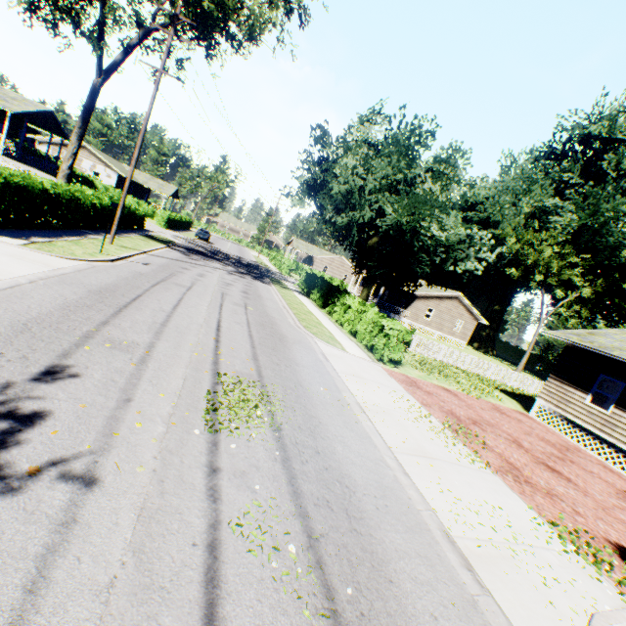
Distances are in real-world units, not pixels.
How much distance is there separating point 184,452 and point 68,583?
196 cm

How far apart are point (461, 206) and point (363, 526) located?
56.2 meters

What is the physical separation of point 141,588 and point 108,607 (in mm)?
269

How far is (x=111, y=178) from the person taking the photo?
47.0m

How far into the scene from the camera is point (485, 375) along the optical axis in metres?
24.7

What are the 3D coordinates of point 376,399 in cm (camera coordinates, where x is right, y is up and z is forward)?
(197, -271, 978)

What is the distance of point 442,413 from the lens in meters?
11.4

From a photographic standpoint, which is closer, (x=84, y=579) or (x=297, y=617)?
(x=84, y=579)

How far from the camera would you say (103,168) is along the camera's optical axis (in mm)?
46438

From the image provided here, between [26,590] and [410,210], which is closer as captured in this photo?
[26,590]

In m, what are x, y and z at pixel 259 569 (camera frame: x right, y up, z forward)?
(-0.57, -2.77, 3.37)

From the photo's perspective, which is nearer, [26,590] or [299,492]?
[26,590]

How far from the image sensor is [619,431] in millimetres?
13641

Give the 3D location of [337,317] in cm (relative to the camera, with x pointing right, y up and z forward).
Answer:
(174, -31, 2184)

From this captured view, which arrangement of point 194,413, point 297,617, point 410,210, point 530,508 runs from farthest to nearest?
point 410,210, point 530,508, point 194,413, point 297,617

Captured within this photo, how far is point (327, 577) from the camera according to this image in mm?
3586

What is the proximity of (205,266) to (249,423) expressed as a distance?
1916cm

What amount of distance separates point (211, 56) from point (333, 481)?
28.5 meters

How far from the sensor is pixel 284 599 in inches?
125

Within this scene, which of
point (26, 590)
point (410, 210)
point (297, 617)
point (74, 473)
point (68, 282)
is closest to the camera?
point (26, 590)

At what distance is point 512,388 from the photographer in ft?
79.8

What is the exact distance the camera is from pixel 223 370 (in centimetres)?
769

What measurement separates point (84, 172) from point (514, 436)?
59.3 meters
